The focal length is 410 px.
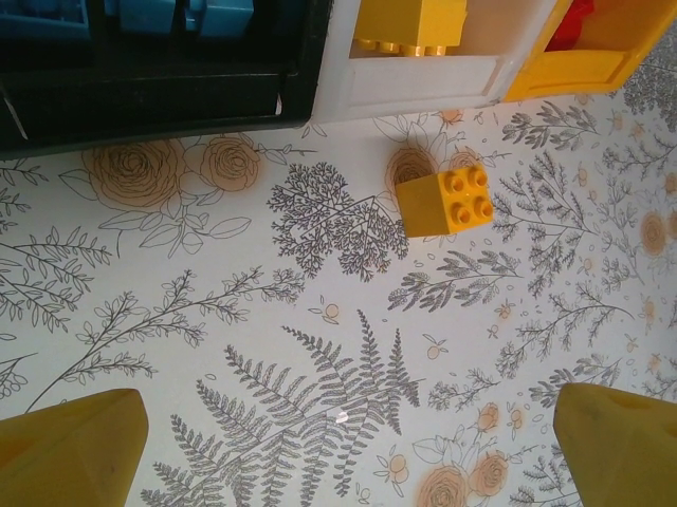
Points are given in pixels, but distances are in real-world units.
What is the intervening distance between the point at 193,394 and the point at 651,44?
1.125 feet

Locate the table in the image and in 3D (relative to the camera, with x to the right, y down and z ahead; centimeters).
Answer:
(212, 317), at (-6.1, 3.0, 19.2)

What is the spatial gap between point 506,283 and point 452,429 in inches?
4.00

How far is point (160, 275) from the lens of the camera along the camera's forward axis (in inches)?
7.18

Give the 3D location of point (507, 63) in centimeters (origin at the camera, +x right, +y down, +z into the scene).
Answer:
(8.7, -10.0, 21.5)

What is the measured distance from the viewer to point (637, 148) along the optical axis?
35.1cm

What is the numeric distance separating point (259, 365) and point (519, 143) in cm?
22.7

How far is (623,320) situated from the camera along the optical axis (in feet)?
1.111

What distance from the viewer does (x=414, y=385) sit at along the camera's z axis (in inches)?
9.57

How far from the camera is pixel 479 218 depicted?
216mm

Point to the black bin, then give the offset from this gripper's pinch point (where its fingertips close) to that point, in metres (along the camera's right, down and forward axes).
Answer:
[159, 100], offset (-0.064, -0.087, 0.045)

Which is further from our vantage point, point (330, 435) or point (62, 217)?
point (330, 435)

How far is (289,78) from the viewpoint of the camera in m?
0.157

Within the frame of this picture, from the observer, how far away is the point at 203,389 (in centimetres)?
19.0

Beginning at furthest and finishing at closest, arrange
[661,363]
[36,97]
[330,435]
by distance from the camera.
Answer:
1. [661,363]
2. [330,435]
3. [36,97]

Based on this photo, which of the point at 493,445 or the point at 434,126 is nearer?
the point at 434,126

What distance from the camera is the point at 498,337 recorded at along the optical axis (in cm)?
27.4

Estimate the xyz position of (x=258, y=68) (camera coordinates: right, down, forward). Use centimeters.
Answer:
(-3.1, -6.9, 15.1)

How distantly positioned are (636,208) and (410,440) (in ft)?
0.918
